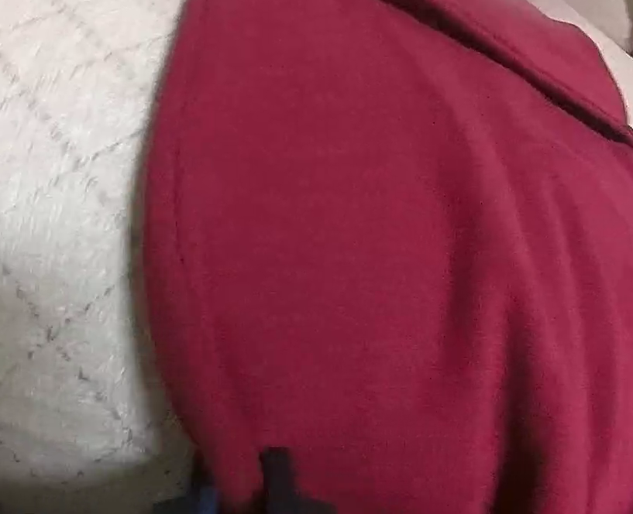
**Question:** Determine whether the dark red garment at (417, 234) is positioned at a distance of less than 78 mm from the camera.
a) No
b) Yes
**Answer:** a

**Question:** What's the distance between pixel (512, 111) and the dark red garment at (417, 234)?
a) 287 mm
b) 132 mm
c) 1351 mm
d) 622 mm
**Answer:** b

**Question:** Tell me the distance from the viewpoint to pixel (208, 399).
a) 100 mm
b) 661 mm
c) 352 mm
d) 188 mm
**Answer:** a

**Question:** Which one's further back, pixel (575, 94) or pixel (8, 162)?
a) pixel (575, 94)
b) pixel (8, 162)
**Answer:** a

